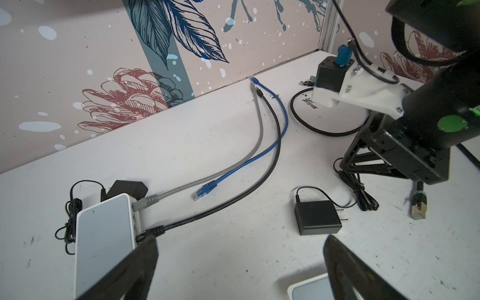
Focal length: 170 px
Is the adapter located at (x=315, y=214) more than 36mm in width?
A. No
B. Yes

B. Yes

